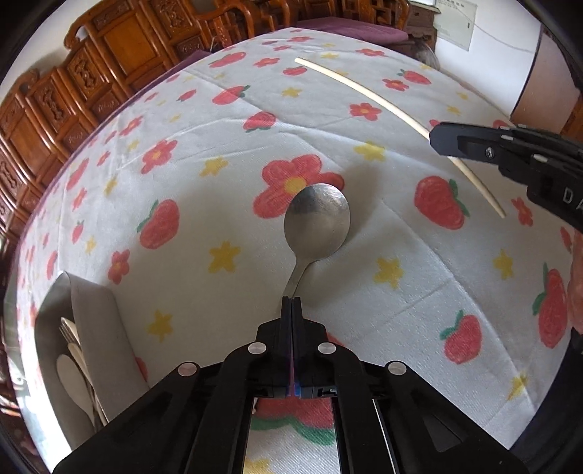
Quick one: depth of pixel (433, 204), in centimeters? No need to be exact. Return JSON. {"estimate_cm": 15}
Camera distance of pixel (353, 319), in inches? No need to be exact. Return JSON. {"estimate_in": 5}
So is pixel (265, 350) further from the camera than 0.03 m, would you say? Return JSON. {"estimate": true}
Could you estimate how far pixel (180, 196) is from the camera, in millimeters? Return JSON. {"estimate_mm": 184}
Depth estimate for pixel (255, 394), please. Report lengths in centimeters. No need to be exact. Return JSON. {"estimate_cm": 6}
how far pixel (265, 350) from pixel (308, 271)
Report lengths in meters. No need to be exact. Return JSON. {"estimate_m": 0.07}
